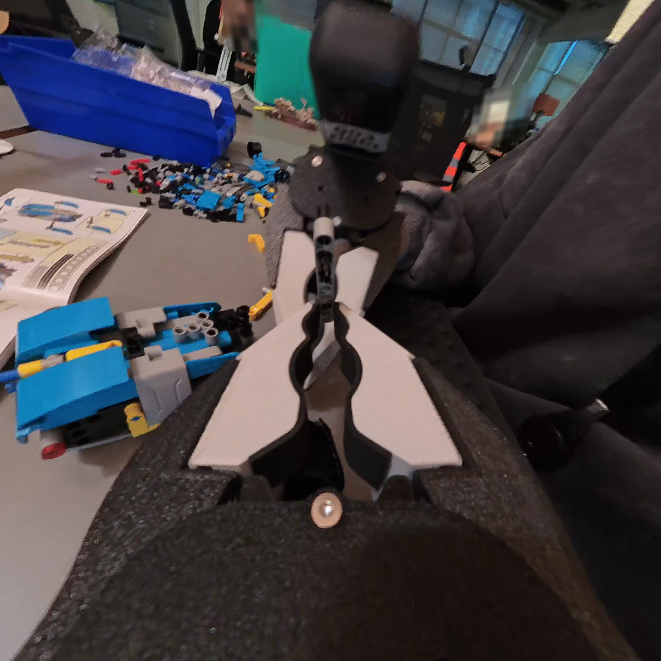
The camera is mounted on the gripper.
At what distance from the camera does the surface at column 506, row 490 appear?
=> 0.058 m
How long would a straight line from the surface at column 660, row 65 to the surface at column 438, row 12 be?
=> 7.068 m
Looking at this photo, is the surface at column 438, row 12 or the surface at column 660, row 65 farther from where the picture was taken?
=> The surface at column 438, row 12
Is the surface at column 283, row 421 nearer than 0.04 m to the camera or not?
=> No
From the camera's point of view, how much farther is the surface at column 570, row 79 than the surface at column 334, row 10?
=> 4.424 m
